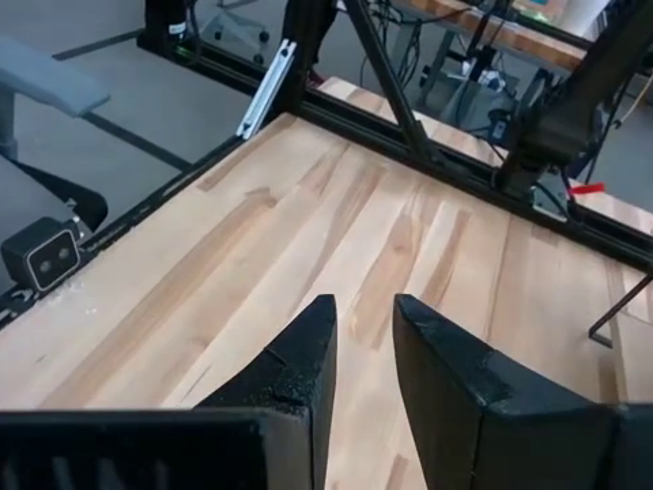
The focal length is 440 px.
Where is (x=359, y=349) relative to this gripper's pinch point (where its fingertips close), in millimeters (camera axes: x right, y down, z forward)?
(19, 78, 303)

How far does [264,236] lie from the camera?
0.490 meters

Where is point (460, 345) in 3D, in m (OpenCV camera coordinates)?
(0.024, 0.018, 0.078)

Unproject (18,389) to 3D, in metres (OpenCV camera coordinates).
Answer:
(-0.220, 0.103, 0.315)

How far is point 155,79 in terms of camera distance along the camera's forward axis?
7.971 ft

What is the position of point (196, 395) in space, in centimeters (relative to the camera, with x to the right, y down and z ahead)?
(-10.1, 11.7, 34.5)

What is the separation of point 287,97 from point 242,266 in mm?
334

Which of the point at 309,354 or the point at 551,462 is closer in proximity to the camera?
the point at 551,462

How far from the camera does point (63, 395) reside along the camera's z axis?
320 millimetres

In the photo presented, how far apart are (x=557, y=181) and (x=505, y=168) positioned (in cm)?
8.8

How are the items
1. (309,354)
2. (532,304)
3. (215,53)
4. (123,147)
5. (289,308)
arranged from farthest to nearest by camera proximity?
(123,147)
(215,53)
(532,304)
(289,308)
(309,354)

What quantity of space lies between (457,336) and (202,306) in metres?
0.353

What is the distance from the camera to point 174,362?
0.360m

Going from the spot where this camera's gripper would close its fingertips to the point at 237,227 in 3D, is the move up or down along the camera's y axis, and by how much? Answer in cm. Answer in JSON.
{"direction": "up", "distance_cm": 3.7}

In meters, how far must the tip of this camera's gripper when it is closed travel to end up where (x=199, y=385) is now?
0.283

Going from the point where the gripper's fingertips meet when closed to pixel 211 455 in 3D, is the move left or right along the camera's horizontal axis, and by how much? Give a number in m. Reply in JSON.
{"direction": "left", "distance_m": 0.021}

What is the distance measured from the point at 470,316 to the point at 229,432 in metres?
0.472

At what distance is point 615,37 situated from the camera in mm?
446

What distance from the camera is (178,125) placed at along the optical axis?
7.091 ft

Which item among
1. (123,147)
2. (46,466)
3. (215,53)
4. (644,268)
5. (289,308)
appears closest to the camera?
(46,466)

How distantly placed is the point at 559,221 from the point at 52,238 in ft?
2.010

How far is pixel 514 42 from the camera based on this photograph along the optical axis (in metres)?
1.440

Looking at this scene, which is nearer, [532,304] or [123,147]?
[532,304]

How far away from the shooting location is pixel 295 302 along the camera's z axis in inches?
17.05

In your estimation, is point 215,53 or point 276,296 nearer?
point 276,296

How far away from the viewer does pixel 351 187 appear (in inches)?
23.38

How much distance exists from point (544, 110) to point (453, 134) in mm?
234
